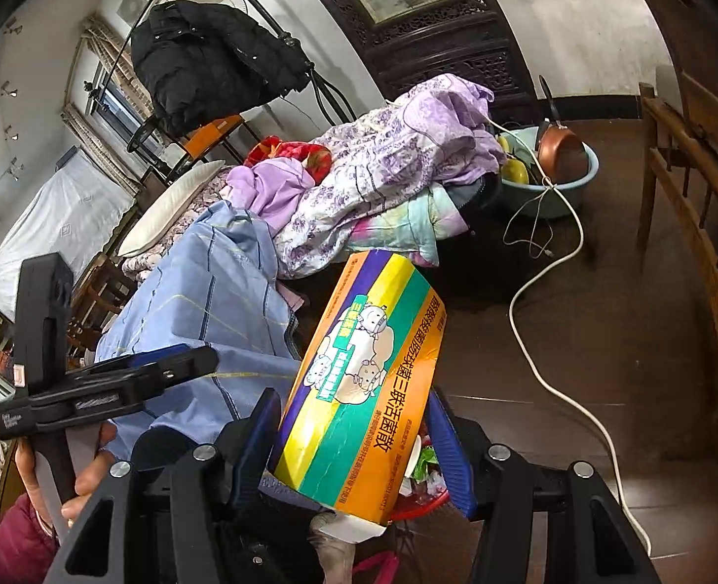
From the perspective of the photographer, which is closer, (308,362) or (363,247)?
(308,362)

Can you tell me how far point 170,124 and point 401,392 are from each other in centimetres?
125.0

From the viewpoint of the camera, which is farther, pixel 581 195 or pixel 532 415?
pixel 581 195

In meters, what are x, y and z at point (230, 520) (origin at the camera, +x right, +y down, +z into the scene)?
(-0.034, 0.059, 0.058)

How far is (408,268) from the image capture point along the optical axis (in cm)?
13.2

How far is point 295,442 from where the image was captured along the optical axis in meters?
0.091

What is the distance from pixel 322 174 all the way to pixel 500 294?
0.641m

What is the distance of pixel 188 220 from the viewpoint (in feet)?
4.169

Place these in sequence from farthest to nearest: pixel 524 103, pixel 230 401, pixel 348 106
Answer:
pixel 348 106, pixel 524 103, pixel 230 401

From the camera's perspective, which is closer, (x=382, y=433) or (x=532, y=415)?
(x=382, y=433)

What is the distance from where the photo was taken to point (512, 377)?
0.559 m

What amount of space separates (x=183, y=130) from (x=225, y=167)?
667 millimetres

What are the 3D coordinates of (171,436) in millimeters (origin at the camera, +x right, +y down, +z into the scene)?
(-223, 166, 280)

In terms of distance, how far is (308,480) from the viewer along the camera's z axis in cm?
8.3

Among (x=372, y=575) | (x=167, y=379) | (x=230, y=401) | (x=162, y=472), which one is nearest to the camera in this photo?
(x=162, y=472)

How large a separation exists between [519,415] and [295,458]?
1.859 feet

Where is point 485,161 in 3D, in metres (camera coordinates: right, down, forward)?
(0.238, -0.250, 0.502)

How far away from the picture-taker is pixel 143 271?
1160 millimetres

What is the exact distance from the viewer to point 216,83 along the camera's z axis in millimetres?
828

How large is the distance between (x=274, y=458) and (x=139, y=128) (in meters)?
2.230

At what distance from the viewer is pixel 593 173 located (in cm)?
58.2

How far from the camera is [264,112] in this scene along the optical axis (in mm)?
1527

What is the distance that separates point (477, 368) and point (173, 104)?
4.004 feet
